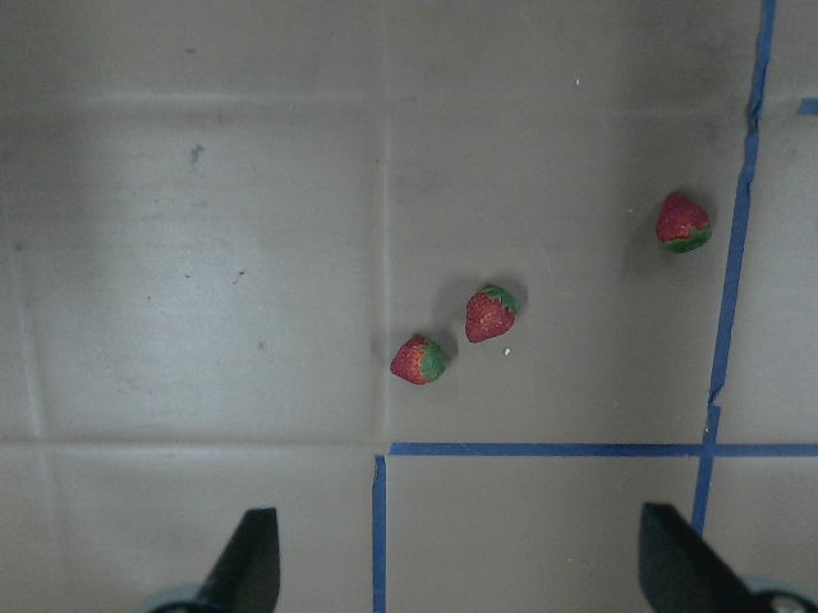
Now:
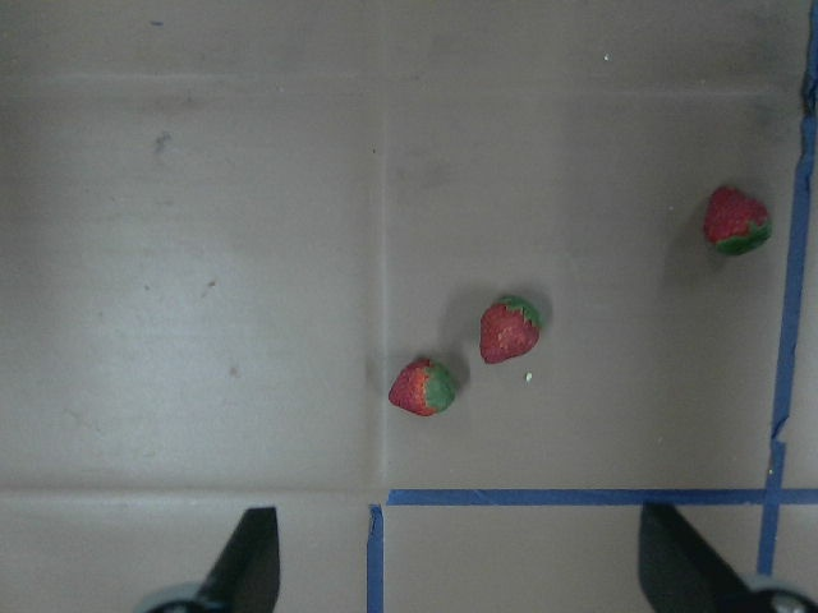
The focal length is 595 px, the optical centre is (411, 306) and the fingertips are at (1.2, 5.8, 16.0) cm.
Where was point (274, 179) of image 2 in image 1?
[292, 185]
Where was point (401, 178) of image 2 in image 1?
[401, 184]
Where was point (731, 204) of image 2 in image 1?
[678, 211]
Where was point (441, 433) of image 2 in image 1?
[433, 398]
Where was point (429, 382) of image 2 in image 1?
[423, 357]
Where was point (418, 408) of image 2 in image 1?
[414, 378]
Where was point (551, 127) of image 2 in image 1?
[529, 141]
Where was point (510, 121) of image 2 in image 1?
[494, 136]
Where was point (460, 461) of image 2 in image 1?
[449, 420]
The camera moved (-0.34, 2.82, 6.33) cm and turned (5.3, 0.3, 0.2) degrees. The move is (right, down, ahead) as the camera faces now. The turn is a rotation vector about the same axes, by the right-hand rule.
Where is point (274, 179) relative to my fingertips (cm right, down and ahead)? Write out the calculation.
In image 1: (292, 185)
Lens distortion: small
Corrected for the turn = (292, 185) rotated by (-5.3, -0.3, -0.2) degrees = (290, 242)
Parallax in y = 242 - 179 = 63 px
Pixels from centre = 242 - 306 = -64 px
Depth = (focal length × move down - pixels from centre × move ahead) / parallax = (595 × 2.82 - (-64) × 6.33) / 63 = (1677.9 - (-405.12)) / 63 = 2083.02 / 63 = 33.1 cm
Right of the camera = (x - centre x) × depth / focal length = (274 - 411) × 33.1 / 595 = -7.6 cm
Down from the camera = (y - centre y) × depth / focal length = (179 - 306) × 33.1 / 595 = -7.1 cm
Offset = (right, down, depth) - fingertips = (-7.6, -7.1, 33.1) - (1.2, 5.8, 16.0) = (-8.8, -12.9, 17.1) cm
Between the fingers? no
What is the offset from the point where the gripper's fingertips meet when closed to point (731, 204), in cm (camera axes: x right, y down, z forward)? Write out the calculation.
In image 1: (678, 211)
Lens distortion: small
Corrected for the turn = (678, 211) rotated by (-5.3, -0.3, -0.2) degrees = (671, 266)
Parallax in y = 266 - 204 = 62 px
Pixels from centre = 266 - 306 = -40 px
Depth = (focal length × move down - pixels from centre × move ahead) / parallax = (595 × 2.82 - (-40) × 6.33) / 62 = (1677.9 - (-253.2)) / 62 = 1931.1 / 62 = 31.1 cm
Right of the camera = (x - centre x) × depth / focal length = (731 - 411) × 31.1 / 595 = 16.7 cm
Down from the camera = (y - centre y) × depth / focal length = (204 - 306) × 31.1 / 595 = -5.3 cm
Offset = (right, down, depth) - fingertips = (16.7, -5.3, 31.1) - (1.2, 5.8, 16.0) = (15.5, -11.1, 15.1) cm
Between the fingers? no
